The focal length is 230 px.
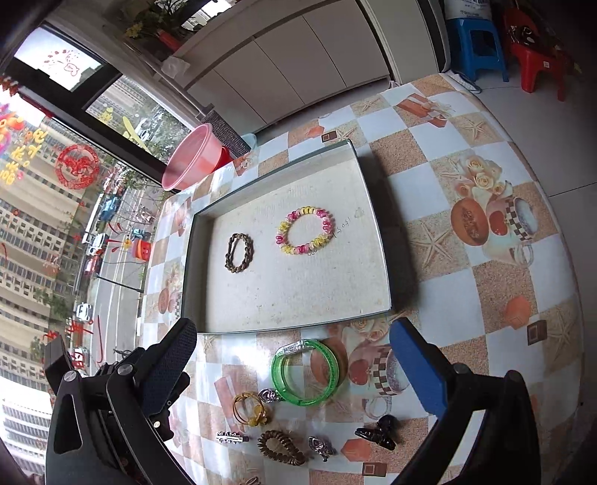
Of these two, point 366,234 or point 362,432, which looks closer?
point 362,432

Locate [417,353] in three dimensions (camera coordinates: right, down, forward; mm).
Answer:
(51, 40, 77)

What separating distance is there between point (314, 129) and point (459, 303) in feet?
1.095

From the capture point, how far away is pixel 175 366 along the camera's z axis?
0.080 metres

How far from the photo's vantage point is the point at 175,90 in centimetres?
99.1

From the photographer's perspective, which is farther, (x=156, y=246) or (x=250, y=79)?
(x=250, y=79)

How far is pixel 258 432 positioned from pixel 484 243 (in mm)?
328

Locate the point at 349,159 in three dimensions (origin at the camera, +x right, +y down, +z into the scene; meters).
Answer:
(0.077, -0.128, 0.283)

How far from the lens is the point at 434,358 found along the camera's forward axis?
0.069 meters

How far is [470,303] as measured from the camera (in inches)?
6.26

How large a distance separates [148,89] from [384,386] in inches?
63.78

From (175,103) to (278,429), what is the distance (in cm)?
158.4

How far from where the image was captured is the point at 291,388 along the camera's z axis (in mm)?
223

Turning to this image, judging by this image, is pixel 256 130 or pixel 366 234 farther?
pixel 256 130

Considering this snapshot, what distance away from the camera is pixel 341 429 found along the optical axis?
178mm

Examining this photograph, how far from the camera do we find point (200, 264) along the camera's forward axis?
0.366 m

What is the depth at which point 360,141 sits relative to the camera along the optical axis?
0.286 meters

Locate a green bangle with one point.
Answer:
[306, 372]
